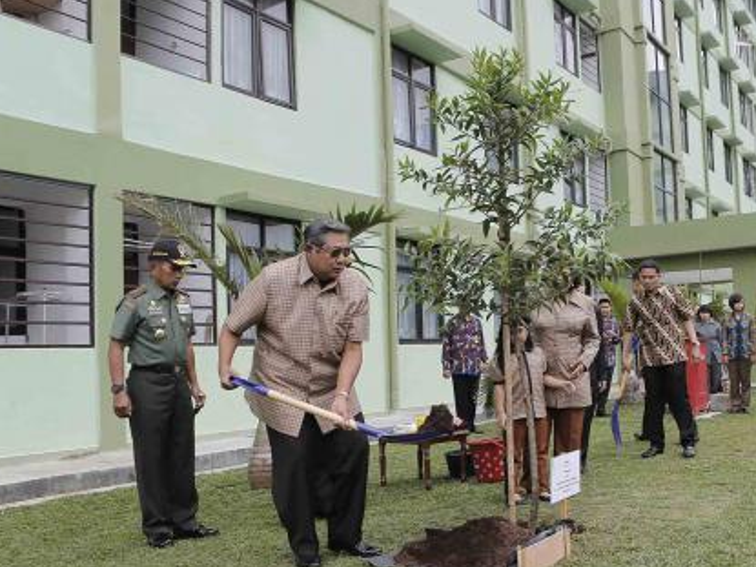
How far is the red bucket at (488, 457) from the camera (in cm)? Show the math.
Endpoints: (487, 438), (487, 483)
Real size ≈ 36.4 cm
Apparent size = 483 - 438 = 45 px
Focal length ≈ 930 px
Distance = focal length × real size / apparent size = 930 × 36.4 / 45 = 752.3 cm
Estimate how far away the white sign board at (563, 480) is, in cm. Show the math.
Endpoints: (564, 452), (565, 500)
Real size ≈ 25.9 cm
Apparent size = √((565 - 564)² + (500 - 452)²) = 48 px
Distance = focal length × real size / apparent size = 930 × 25.9 / 48 = 501.8 cm
